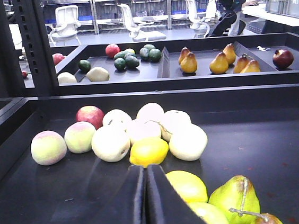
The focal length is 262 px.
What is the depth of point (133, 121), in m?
0.635
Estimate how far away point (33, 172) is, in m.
0.589
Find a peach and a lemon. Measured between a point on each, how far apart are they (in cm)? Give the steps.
Peach: pixel (79, 136), depth ≈ 61.8 cm
Lemon: pixel (148, 151), depth ≈ 54.4 cm
Difference in the image plane ≈ 16.2 cm
Depth difference = 61.8 - 54.4 = 7.4 cm
Straight-line distance = √(difference in the image plane² + depth difference²) = √(16.2² + 7.4²) = 17.8 cm
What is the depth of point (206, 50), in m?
1.531
